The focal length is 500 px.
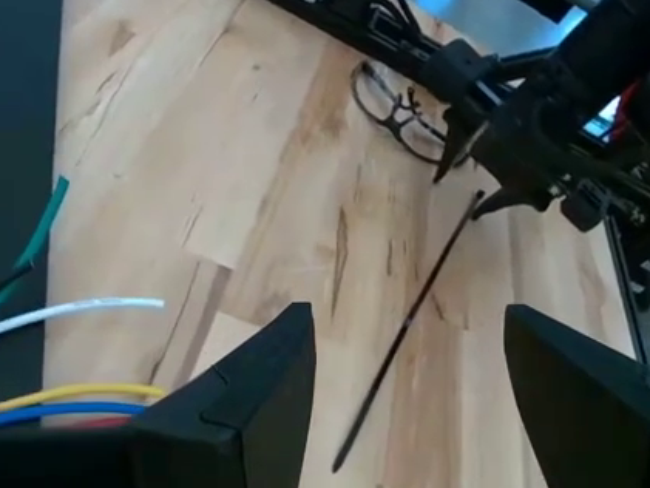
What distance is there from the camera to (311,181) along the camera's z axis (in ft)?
1.306

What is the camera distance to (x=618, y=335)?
44.4cm

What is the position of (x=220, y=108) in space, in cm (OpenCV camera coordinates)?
(-8.2, -10.7, 40.3)

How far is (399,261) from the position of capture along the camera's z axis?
0.387 meters

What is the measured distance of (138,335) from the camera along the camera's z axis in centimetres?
27.9

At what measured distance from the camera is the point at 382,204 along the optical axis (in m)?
0.416

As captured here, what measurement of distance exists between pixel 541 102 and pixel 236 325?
26.0cm

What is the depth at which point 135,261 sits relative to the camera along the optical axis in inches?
11.90

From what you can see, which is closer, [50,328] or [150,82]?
[50,328]

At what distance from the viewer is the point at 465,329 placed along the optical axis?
0.375 meters

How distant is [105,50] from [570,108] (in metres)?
0.345

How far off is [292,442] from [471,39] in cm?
71.6

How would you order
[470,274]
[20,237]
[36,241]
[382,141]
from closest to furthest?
[36,241] → [20,237] → [470,274] → [382,141]

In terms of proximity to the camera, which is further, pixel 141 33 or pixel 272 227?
pixel 141 33

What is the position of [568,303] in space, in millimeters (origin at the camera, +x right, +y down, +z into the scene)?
(225, 55, 442)

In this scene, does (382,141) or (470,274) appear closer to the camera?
(470,274)

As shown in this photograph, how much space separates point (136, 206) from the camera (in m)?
0.323

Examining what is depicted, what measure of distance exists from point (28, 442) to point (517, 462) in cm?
35.3

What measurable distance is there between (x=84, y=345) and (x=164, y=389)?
0.151 feet

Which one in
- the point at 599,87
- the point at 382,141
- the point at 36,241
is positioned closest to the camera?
the point at 36,241

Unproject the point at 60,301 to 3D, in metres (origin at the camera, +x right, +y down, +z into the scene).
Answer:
(-0.137, 0.030, 0.274)

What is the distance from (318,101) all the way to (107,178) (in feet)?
0.681

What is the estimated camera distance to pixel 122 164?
1.106 ft
